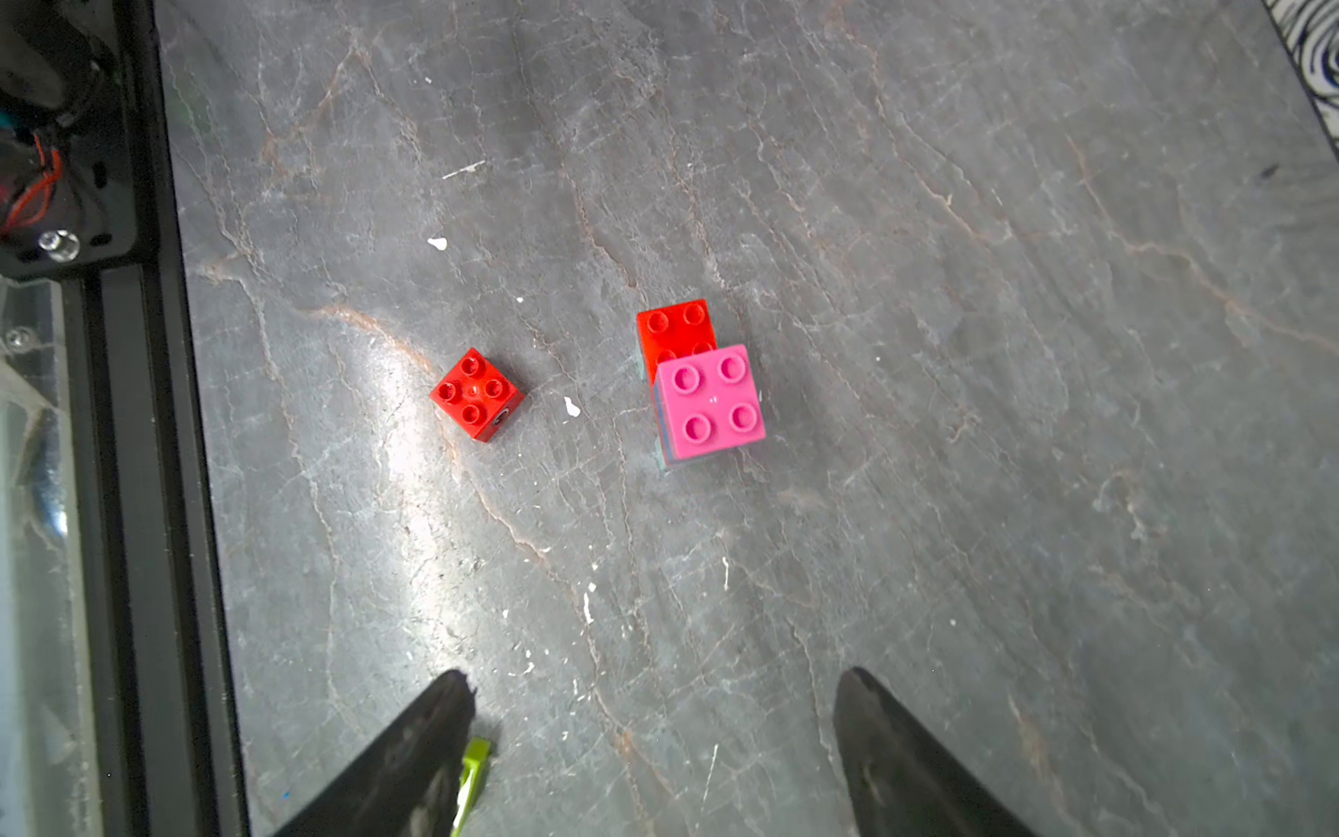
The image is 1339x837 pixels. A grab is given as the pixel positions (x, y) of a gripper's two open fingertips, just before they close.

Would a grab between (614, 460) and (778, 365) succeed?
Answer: Yes

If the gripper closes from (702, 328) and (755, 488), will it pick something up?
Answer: Yes

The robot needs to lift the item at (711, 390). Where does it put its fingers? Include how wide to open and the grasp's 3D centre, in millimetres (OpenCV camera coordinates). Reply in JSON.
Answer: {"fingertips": [[633, 430], [766, 398]], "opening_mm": 55, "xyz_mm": [17, -1, 186]}

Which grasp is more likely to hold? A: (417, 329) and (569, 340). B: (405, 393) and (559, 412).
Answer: B

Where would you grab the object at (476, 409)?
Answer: [[444, 362], [520, 434]]

